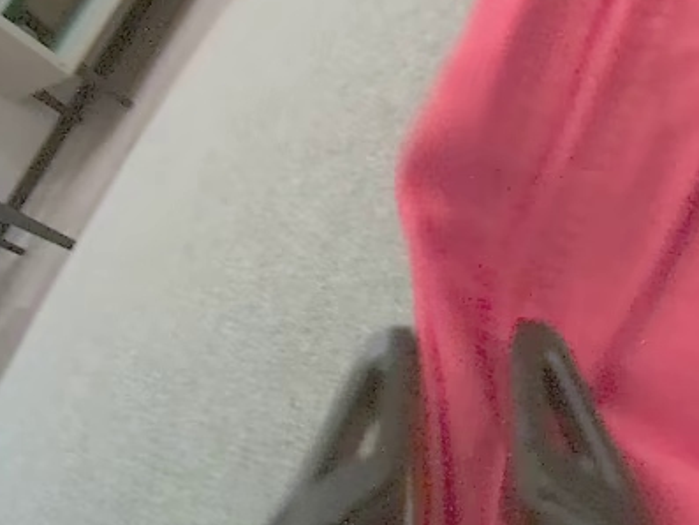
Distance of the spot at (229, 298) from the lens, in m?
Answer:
0.314
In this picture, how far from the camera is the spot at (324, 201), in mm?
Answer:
295
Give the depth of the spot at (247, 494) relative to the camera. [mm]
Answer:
247
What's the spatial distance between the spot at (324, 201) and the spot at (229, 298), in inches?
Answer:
2.0
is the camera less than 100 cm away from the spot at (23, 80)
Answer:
no
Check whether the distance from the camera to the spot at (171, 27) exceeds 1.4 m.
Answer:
yes
